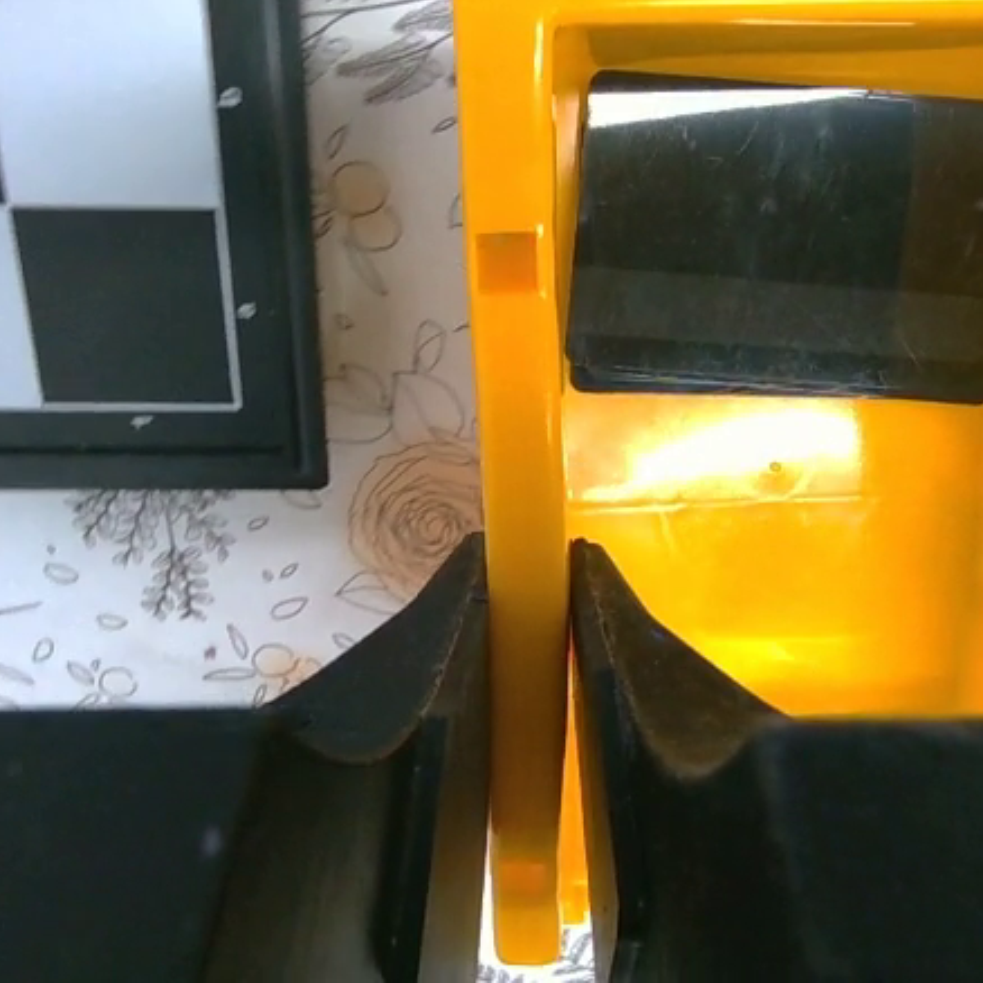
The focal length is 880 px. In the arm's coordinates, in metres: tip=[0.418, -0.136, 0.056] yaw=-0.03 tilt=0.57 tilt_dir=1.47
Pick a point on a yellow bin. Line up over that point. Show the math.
Yellow bin: at (517, 176)
Spot straight below the gripper: (533, 558)
Offset right in the image ≈ -0.004 m
Offset up in the image ≈ 0.062 m
Image right, in the arm's axes = (cos(yaw), sin(yaw)) = (cos(-0.03), sin(-0.03)) = (1.000, -0.030)
Image up, in the arm's axes = (-sin(yaw), cos(yaw)) = (0.030, 1.000)
Move = offset right × image right + offset up × image up = -0.004 × (1.000, -0.030) + 0.062 × (0.030, 1.000) = (-0.002, 0.062) m
Goal = tip + move = (0.418, -0.136) + (-0.002, 0.062) = (0.416, -0.074) m
Distance to move = √((-0.002)² + 0.062²) = 0.062 m
Lined up before moving (within 0.02 m)? 0.062 ≥ 0.02, so no
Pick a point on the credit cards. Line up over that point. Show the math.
Credit cards: at (806, 243)
Spot straight below the gripper: (533, 558)
Offset right in the image ≈ 0.051 m
Offset up in the image ≈ 0.051 m
Image right, in the arm's axes = (cos(yaw), sin(yaw)) = (cos(-0.03), sin(-0.03)) = (1.000, -0.030)
Image up, in the arm's axes = (-sin(yaw), cos(yaw)) = (0.030, 1.000)
Move = offset right × image right + offset up × image up = 0.051 × (1.000, -0.030) + 0.051 × (0.030, 1.000) = (0.053, 0.049) m
Goal = tip + move = (0.418, -0.136) + (0.053, 0.049) = (0.471, -0.087) m
Distance to move = √(0.053² + 0.049²) = 0.072 m
Lined up before moving (within 0.02 m)? 0.072 ≥ 0.02, so no
